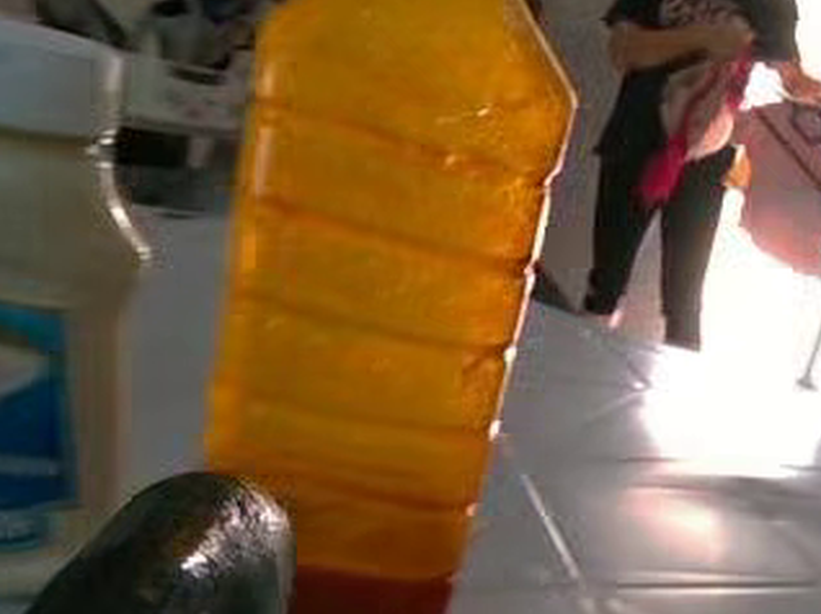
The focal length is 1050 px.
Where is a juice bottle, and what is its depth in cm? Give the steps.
Location: (378, 321)
Opposite edges: (224, 302), (514, 350)
Span in pixels = √((514 − 224)² + (350 − 302)²) = 294 px
Physical span ≈ 5.5 cm
Depth = focal length × physical span ÷ span in pixels = 1050 × 5.5 ÷ 294 = 19.6 cm
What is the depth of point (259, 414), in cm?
20.0
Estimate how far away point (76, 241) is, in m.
0.24
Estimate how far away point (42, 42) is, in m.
0.23
